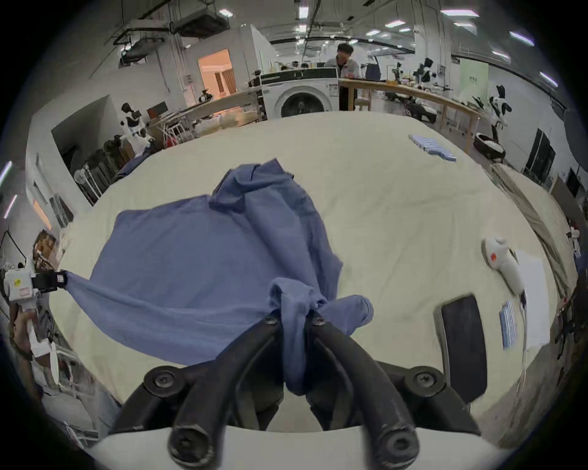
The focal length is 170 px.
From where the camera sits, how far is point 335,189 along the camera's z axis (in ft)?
1.099

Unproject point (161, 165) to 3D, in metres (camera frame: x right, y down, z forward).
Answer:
(-0.637, -0.334, 0.634)

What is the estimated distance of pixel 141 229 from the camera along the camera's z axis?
34.8 cm

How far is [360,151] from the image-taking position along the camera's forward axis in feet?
1.404

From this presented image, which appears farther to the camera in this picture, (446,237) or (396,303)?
(446,237)

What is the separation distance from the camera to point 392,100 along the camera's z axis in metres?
3.927

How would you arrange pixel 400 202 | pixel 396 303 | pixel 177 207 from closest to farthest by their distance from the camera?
pixel 396 303, pixel 400 202, pixel 177 207

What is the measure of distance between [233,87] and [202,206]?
6.429 m

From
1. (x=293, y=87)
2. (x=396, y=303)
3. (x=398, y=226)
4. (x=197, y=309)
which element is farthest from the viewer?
(x=293, y=87)

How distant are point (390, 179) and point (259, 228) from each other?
30.0cm

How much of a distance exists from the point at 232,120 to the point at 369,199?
1942mm

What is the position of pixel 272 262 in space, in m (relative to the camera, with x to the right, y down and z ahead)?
(-0.031, 0.041, 0.250)

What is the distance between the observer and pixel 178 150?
744mm

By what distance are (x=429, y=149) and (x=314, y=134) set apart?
0.405 meters

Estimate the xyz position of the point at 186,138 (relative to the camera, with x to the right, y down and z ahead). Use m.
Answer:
(-2.653, -2.379, 3.317)

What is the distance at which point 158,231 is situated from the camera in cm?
33.1

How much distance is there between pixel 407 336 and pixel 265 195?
29.8 cm

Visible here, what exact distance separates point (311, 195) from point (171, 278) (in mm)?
305

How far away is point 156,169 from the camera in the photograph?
24.28 inches

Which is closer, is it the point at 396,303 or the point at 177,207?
the point at 396,303

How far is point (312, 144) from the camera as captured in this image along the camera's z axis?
0.486m

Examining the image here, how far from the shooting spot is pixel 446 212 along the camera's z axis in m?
0.263

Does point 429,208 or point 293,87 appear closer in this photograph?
point 429,208
